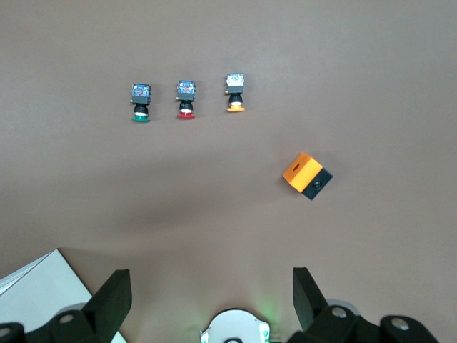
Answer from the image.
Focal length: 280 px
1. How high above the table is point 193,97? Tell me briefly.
Its height is 2.6 centimetres.
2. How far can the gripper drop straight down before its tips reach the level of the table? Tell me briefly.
The drop is 48.9 centimetres.
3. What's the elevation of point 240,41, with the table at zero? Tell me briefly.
It's 0.0 centimetres up.
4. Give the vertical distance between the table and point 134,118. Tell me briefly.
Its height is 2.5 centimetres.
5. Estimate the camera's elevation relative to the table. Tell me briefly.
It's 63.3 centimetres up.
